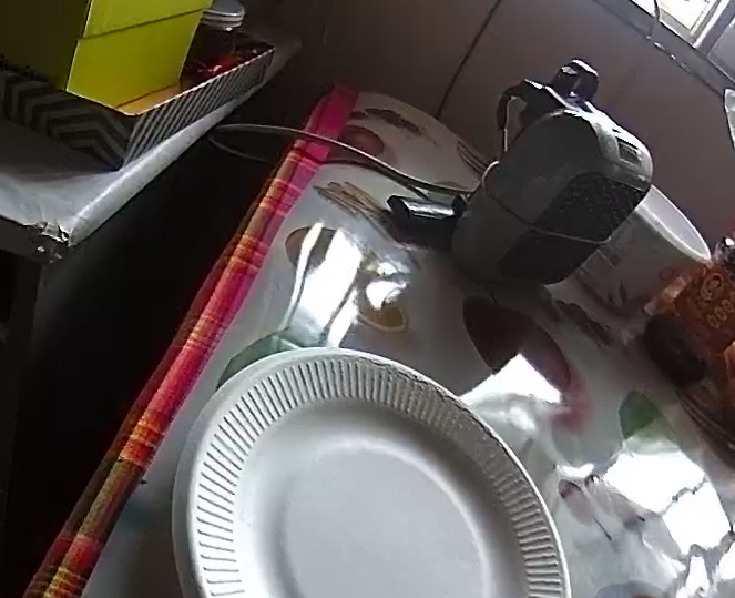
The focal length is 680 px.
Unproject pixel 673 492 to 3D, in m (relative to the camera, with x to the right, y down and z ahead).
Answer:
(0.204, 0.109, 0.401)

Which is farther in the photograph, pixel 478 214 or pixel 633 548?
pixel 478 214

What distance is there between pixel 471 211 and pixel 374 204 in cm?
6.7

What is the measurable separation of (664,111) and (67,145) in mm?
611

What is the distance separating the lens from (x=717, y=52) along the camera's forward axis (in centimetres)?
65.2

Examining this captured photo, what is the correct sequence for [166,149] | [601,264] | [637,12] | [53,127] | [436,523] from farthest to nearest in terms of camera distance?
[637,12] → [601,264] → [166,149] → [53,127] → [436,523]

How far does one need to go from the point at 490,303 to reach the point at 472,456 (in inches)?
6.24

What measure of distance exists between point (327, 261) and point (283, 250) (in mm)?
25

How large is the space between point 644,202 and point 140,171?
374mm

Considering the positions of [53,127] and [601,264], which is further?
[601,264]

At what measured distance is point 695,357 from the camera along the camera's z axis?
0.51 metres

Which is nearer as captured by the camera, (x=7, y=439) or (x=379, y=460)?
(x=379, y=460)

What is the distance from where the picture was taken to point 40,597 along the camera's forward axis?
17.8 cm

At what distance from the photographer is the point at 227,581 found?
0.20 metres

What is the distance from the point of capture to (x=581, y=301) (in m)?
0.52

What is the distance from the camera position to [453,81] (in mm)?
719

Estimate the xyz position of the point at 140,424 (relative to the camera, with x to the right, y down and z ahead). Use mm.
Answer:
(-86, 46, 245)

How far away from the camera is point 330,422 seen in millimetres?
274

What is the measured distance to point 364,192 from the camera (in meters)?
0.46

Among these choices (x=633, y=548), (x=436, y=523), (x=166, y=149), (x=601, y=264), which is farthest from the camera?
(x=601, y=264)

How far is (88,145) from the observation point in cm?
36.8

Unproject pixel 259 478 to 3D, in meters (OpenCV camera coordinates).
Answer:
(-0.038, 0.064, 0.236)

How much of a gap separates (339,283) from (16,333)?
0.665 ft
